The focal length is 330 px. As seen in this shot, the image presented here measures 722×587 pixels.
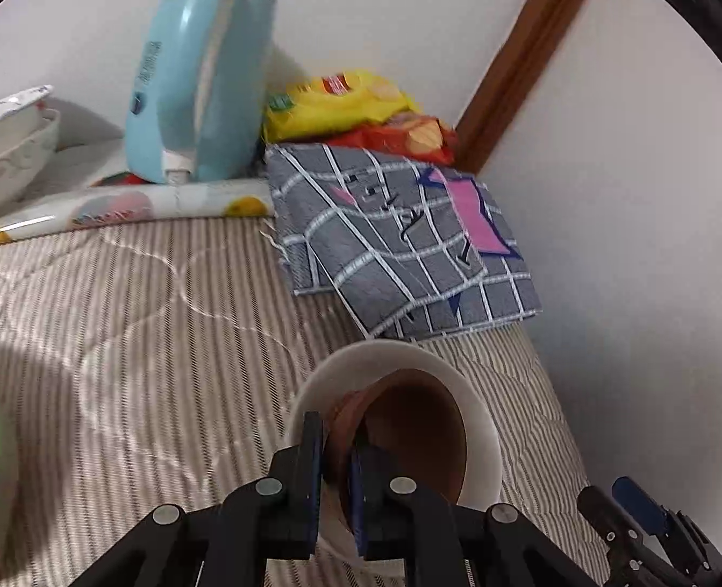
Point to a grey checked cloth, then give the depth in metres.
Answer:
(402, 249), 0.274 metres

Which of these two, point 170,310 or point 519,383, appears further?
point 519,383

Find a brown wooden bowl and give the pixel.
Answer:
(419, 438)

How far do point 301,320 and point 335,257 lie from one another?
0.05 meters

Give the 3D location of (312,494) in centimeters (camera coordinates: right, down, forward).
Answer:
(-1.1, 4.8, 6.8)

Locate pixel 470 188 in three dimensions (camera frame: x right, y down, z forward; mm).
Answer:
(126, -124, 354)

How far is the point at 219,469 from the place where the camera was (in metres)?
0.15

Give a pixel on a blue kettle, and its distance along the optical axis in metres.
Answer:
(198, 83), 0.167 metres

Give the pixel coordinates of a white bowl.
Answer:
(392, 360)

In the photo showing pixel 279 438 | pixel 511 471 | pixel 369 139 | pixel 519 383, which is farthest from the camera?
pixel 369 139

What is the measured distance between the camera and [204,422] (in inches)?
6.45

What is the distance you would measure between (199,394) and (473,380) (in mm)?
217

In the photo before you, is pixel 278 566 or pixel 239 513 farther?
pixel 278 566

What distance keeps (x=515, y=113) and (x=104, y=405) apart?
63.2cm

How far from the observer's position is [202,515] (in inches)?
2.24

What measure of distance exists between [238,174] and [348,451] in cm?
29.7

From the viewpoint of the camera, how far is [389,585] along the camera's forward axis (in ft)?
0.45

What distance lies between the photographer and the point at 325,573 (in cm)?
13.2

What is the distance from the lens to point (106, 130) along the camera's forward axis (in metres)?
0.29

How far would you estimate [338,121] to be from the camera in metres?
0.33

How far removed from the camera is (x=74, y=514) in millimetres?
94
